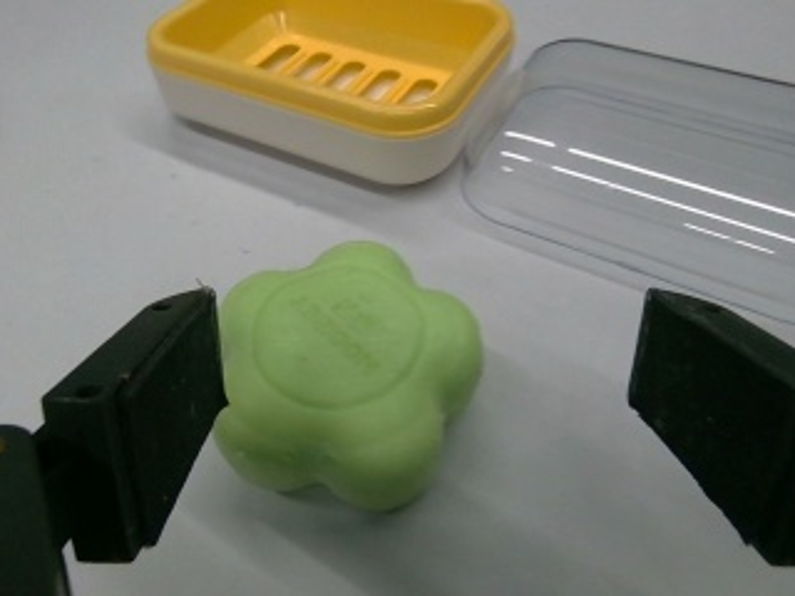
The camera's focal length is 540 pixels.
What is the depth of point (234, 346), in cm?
12.2
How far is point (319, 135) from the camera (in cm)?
18.9
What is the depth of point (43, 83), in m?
0.26
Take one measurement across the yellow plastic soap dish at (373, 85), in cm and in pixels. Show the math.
True span ≈ 12.8 cm
Edges: (162, 91), (493, 91)
Span in pixels = 493 − 162 = 331 px
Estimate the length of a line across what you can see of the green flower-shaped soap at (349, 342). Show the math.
True span ≈ 5.9 cm
Edges: (321, 481), (370, 243)
Span in pixels = √((370 − 321)² + (481 − 243)²) = 243 px
